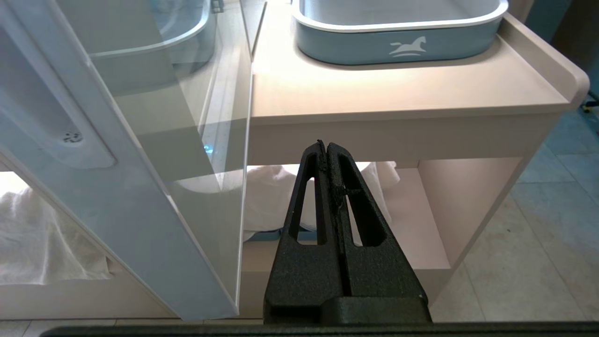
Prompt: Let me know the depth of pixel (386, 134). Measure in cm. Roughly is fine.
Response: 43

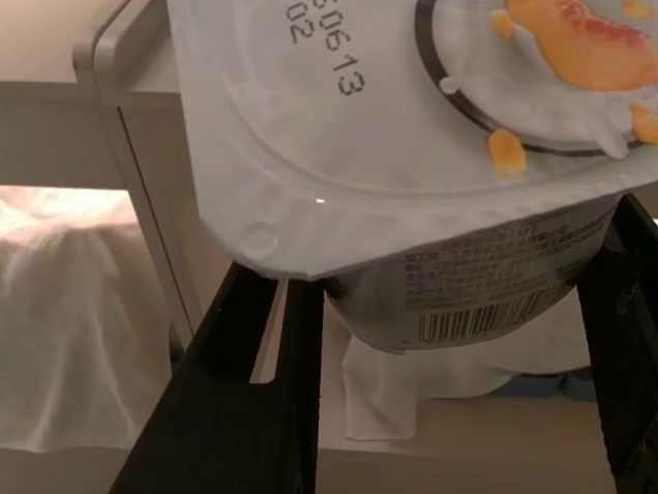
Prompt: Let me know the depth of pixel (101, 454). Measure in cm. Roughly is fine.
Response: 88

